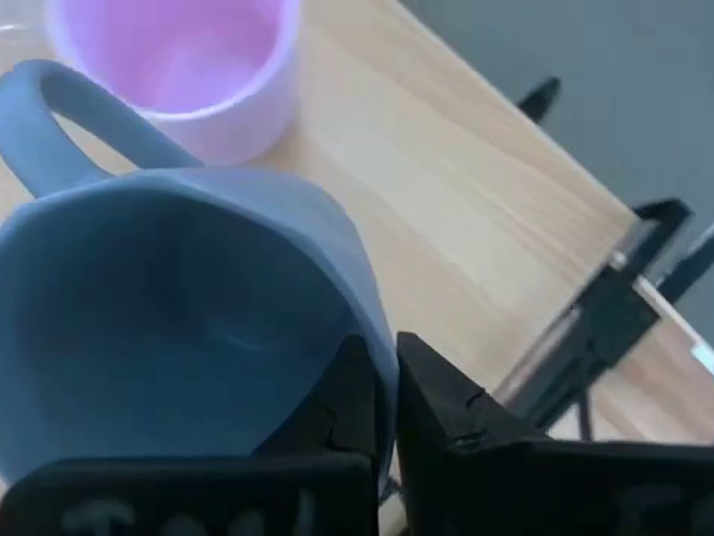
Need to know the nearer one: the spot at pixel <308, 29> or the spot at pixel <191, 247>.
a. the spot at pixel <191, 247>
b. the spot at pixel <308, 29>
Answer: a
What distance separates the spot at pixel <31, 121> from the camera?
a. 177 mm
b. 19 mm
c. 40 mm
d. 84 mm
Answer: d
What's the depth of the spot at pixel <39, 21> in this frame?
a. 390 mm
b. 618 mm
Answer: a
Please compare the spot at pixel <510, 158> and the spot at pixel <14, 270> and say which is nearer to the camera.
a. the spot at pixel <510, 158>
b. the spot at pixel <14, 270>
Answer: b
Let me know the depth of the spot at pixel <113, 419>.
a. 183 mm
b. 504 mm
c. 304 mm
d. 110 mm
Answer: d
